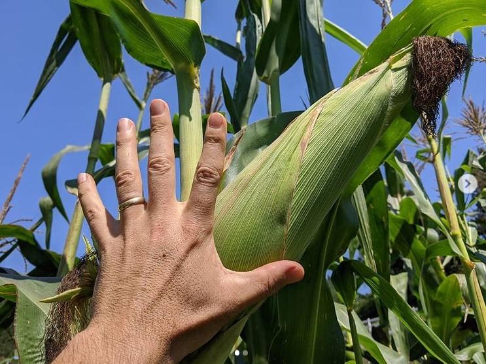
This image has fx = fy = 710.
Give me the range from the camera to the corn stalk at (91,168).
116 cm
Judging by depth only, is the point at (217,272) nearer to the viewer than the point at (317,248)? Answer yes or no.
yes
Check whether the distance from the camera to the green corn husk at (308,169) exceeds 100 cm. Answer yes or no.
no
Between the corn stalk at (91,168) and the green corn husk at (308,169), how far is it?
63 cm
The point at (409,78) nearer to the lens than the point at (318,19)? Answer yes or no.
yes
